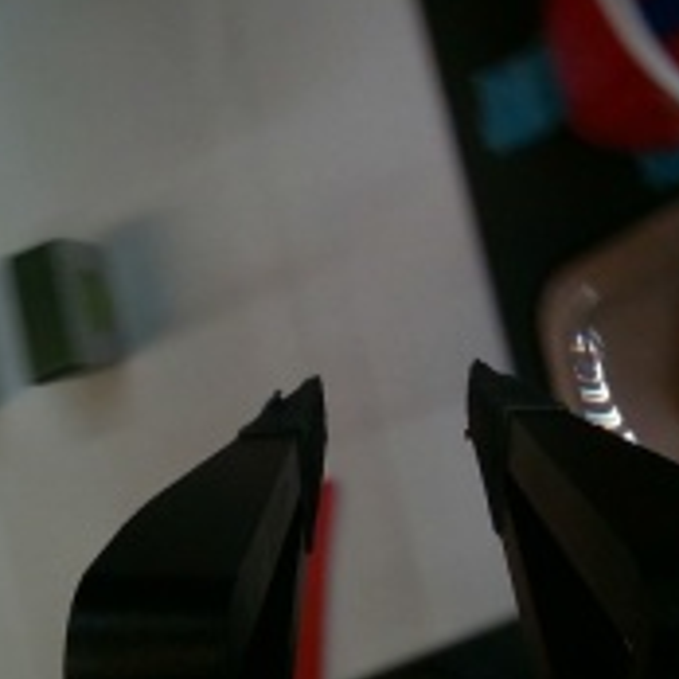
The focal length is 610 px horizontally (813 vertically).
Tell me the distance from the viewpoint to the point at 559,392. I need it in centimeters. Around 23.6 centimeters
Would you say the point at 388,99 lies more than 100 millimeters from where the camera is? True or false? True
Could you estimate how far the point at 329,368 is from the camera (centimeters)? Around 24.9 centimeters
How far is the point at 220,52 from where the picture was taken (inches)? Around 10.1 inches
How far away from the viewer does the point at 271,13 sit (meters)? Around 0.253 meters
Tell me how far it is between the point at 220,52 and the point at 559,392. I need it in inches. Around 6.8 inches
